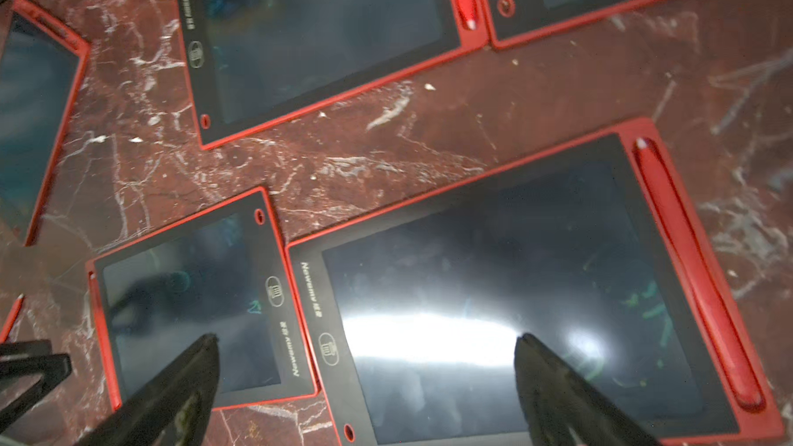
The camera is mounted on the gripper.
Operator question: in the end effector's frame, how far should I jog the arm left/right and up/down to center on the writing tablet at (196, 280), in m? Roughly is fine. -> left: 0.14m and down: 0.09m
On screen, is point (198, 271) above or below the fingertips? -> above
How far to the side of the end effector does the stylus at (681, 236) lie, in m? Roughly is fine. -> right: 0.15m
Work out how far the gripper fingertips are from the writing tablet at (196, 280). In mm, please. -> ~204mm
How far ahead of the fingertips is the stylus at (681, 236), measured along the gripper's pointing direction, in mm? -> ~56mm
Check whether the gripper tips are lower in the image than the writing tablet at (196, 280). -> yes
